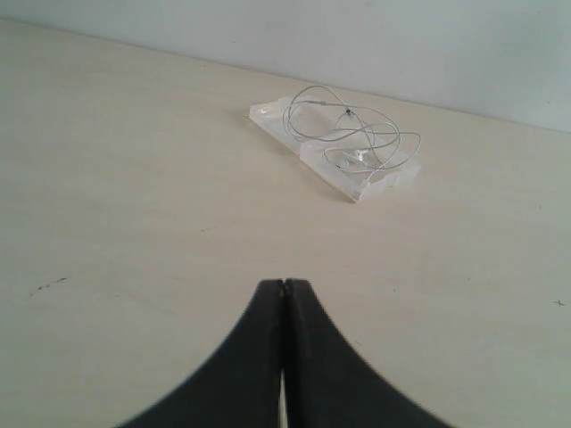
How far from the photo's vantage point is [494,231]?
18.25 inches

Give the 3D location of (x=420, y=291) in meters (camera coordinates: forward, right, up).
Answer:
(0.371, 0.115, -0.082)

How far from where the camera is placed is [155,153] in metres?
0.445

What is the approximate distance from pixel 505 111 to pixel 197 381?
756 millimetres

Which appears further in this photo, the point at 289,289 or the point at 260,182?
the point at 260,182

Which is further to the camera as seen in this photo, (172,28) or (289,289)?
(172,28)

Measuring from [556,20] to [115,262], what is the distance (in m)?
0.652

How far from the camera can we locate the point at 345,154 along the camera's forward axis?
0.519 m

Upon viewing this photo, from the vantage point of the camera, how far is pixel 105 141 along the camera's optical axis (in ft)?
1.453

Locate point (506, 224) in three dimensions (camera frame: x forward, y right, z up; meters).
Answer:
(0.479, 0.240, -0.033)

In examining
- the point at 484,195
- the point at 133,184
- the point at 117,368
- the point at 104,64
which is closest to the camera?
the point at 117,368

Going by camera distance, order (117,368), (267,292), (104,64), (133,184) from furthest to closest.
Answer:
(104,64) → (133,184) → (117,368) → (267,292)

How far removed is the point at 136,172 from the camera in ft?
1.364

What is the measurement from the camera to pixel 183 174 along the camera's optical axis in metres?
0.428

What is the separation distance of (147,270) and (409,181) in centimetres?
31.3

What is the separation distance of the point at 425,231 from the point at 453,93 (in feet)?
1.135

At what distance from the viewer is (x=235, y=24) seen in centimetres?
62.8

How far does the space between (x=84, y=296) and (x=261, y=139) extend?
0.273m

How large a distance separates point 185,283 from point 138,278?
0.033 meters

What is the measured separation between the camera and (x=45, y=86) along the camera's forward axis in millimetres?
500

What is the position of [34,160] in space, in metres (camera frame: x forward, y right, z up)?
(0.398, -0.224, 0.030)

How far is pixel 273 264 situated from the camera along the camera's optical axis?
0.359 m
